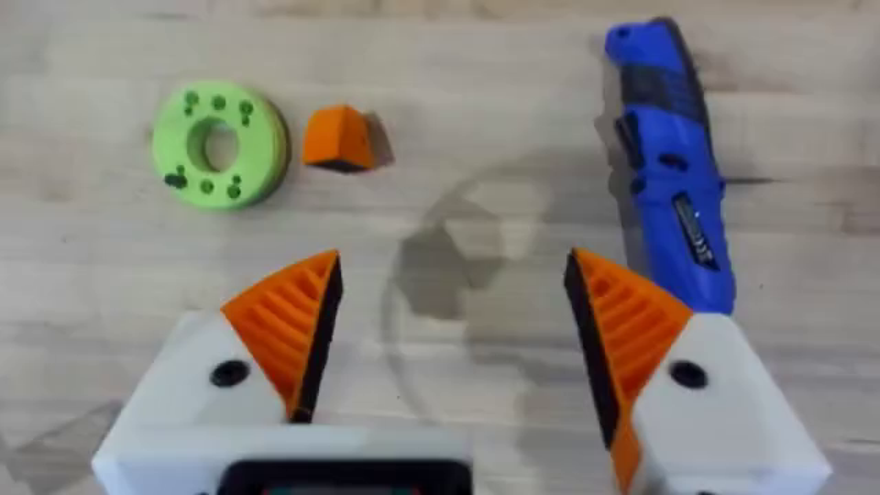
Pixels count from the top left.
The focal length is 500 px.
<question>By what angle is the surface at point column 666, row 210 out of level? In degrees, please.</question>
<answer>27°</answer>
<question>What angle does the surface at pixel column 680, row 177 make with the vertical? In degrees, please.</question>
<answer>81°</answer>
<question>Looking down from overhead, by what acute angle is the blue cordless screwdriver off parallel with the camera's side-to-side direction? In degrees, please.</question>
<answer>77°</answer>
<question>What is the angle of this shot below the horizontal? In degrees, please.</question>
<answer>83°</answer>
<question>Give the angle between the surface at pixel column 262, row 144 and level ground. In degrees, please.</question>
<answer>2°</answer>
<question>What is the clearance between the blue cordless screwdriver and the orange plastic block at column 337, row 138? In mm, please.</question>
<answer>154 mm</answer>
